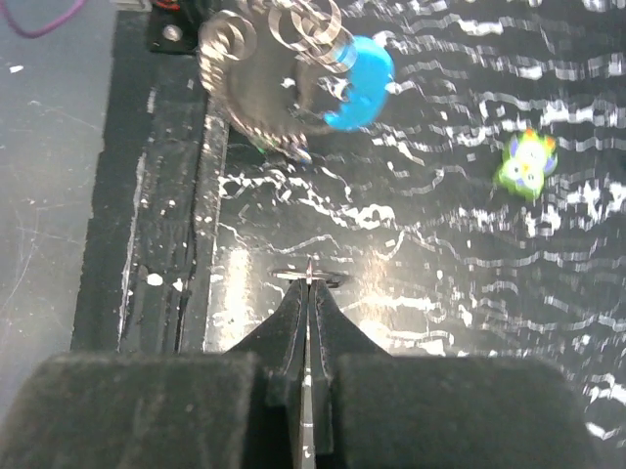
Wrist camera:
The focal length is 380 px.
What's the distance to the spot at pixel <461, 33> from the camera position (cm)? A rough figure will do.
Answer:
roughly 47 cm
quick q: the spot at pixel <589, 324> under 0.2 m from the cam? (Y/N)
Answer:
N
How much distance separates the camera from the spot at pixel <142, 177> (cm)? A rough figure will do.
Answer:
roughly 45 cm
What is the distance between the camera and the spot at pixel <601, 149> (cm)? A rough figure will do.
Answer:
roughly 45 cm
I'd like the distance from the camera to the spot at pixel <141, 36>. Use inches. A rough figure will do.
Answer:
roughly 19 in
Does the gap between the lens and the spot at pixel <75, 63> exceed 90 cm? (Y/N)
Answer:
N
